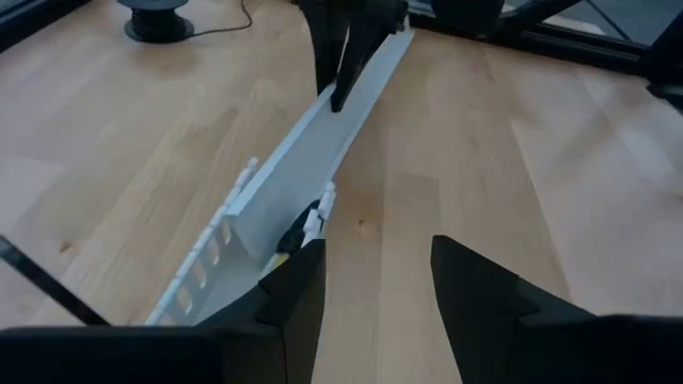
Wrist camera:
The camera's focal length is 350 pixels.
Give me the fingertip distance to the thin black strip at 19,261. No need to be exact.
Answer: 200 mm.
